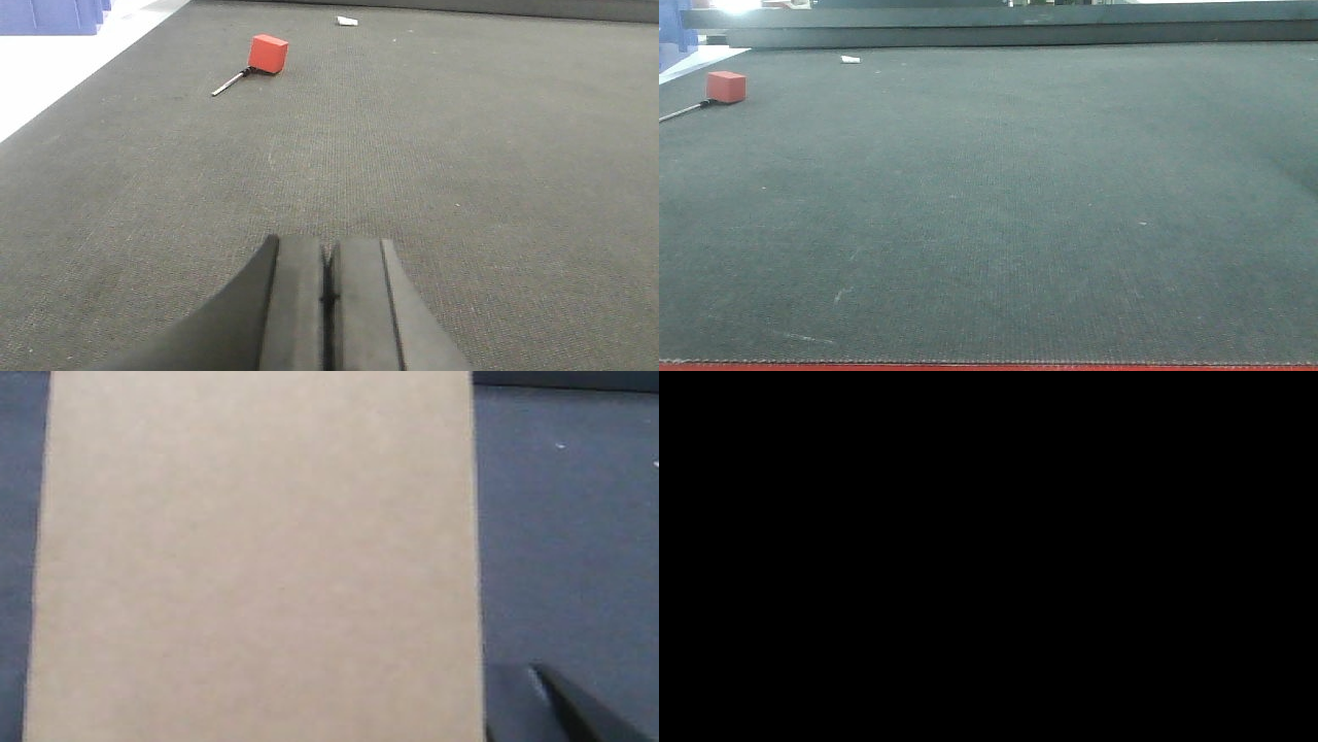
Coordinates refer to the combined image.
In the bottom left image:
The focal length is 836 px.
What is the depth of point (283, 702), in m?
0.084
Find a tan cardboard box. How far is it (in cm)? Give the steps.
Location: (262, 541)
Opposite edges: (39, 521), (476, 521)
Apparent span = 476 - 39 = 437 px
Physical span ~ 4.5 cm
Distance = focal length * physical span / apparent span = 836 * 4.5 / 437 = 8.6 cm
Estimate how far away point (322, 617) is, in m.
0.086
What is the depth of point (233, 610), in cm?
8.7
